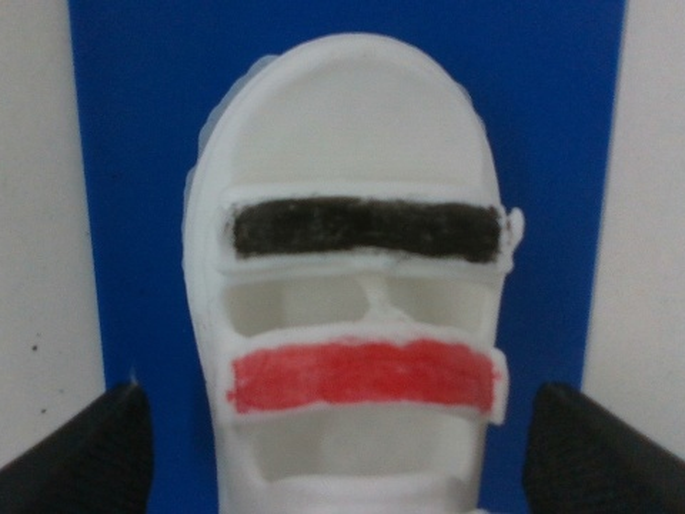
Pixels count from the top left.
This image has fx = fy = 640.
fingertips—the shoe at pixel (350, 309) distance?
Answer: Approximately 26 millimeters
